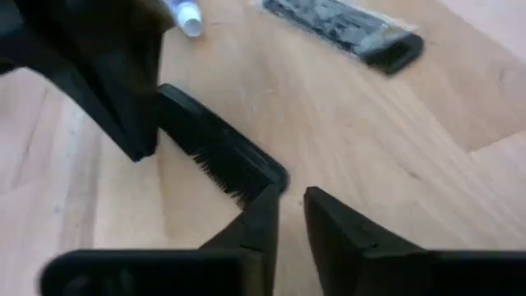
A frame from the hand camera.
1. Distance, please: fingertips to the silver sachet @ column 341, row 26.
The gap is 12.2 centimetres.
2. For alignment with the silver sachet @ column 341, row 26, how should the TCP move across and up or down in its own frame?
It's 4.0 centimetres right and 6.9 centimetres up.
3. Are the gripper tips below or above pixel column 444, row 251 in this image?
In the image, the gripper tips are above pixel column 444, row 251.
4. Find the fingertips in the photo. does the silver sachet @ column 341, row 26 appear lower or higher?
In the photo, the silver sachet @ column 341, row 26 appears higher than the fingertips.
